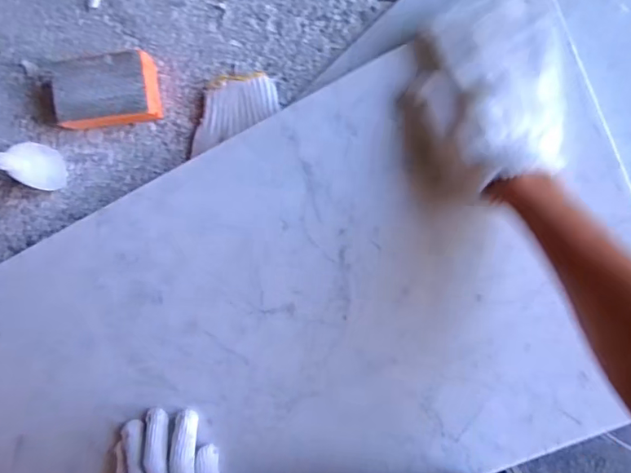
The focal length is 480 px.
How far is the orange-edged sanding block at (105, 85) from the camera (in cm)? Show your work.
Endpoints: (50, 99), (159, 83)
Real span ≈ 10.7 cm
Span in pixels = √((159 - 50)² + (99 - 83)²) = 110 px
Depth = focal length × real span / span in pixels = 480 × 10.7 / 110 = 46.7 cm
